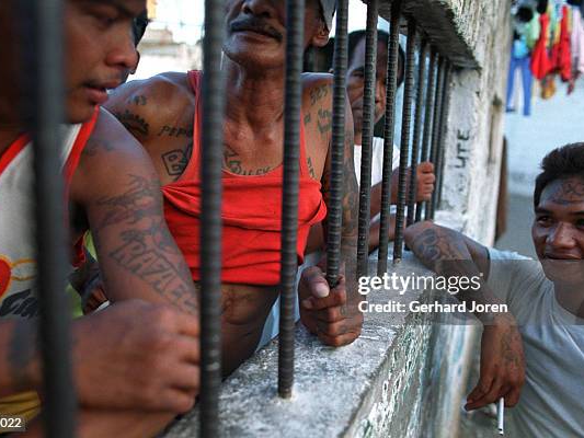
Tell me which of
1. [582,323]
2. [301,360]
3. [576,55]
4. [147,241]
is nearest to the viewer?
[147,241]

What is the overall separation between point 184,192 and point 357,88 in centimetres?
154

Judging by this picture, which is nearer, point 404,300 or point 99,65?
point 99,65

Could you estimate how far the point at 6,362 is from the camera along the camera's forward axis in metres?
0.70

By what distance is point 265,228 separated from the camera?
5.20 feet

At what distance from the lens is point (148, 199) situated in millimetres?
1066

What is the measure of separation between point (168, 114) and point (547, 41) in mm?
7534

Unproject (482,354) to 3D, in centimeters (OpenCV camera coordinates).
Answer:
(78, 55, 214)

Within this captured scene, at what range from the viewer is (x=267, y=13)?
154 centimetres

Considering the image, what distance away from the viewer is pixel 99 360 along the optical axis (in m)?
0.74

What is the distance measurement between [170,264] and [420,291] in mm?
1190

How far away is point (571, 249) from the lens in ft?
6.66

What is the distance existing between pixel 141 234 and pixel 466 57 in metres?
2.38

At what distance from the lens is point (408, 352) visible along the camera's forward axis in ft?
5.64

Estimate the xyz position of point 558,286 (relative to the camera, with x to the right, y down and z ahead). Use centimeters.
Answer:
(111, 28, 219)

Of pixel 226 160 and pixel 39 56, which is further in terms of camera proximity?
pixel 226 160

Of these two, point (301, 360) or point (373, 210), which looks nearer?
point (301, 360)

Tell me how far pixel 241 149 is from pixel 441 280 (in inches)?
45.4

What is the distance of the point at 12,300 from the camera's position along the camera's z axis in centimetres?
104

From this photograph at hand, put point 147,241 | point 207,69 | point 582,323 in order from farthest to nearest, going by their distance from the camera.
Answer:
point 582,323 > point 147,241 > point 207,69

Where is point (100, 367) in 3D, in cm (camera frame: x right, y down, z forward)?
(-28, 21, 74)

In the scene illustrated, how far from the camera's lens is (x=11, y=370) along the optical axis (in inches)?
27.6

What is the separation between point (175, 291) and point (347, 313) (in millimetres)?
532
